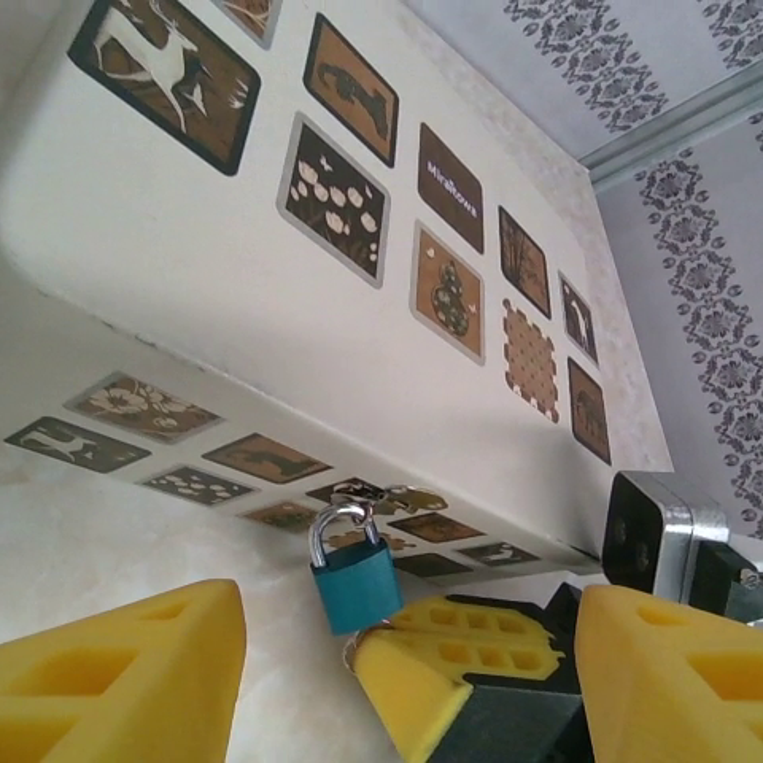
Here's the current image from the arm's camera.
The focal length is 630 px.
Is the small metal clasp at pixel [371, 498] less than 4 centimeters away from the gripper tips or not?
no
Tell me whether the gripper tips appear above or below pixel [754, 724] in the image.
above
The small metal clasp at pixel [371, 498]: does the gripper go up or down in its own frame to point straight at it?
down
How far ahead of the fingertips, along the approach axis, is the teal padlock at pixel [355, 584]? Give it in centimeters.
~7.3 centimeters
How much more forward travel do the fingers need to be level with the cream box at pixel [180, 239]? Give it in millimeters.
~57 millimeters
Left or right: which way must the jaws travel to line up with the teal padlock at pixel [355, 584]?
left
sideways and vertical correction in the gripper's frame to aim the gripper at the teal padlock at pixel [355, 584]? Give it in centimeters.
1.7 centimeters left and 6.4 centimeters down
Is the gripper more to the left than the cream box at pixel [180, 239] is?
no
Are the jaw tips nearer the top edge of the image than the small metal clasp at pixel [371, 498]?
no
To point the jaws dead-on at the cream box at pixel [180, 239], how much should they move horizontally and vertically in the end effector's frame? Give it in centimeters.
4.7 centimeters left and 4.3 centimeters up
